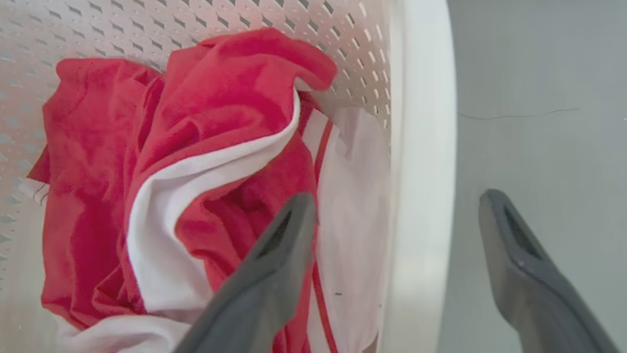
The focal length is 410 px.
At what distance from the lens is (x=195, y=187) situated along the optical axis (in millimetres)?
149

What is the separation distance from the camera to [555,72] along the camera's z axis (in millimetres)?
217

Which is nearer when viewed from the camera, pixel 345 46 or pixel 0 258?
pixel 345 46

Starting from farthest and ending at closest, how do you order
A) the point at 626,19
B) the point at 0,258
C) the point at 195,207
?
1. the point at 0,258
2. the point at 626,19
3. the point at 195,207

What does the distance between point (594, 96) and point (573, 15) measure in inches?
2.14

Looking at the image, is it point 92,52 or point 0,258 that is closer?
point 92,52

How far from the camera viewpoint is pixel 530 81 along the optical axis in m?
0.221

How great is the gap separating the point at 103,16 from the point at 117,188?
0.081 meters

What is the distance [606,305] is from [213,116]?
211 millimetres

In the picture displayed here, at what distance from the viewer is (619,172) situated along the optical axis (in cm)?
19.9

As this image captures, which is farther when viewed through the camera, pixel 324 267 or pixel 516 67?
pixel 516 67

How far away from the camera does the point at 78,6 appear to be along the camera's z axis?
0.639 feet

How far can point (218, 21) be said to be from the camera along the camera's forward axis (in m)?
0.182

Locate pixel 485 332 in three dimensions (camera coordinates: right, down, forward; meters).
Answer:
(0.091, 0.083, 0.209)

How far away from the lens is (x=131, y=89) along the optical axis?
0.214 metres

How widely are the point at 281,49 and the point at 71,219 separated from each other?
12.9 cm

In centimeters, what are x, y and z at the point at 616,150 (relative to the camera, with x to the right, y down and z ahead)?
(17.1, -1.3, 20.0)

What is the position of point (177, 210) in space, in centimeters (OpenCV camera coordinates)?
(-4.5, 1.1, 14.9)

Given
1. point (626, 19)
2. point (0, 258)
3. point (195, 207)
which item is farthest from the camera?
point (0, 258)

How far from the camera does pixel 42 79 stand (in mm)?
244

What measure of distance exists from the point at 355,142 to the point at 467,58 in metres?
0.107

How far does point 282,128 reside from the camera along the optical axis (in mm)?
152

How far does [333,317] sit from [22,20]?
20.0cm
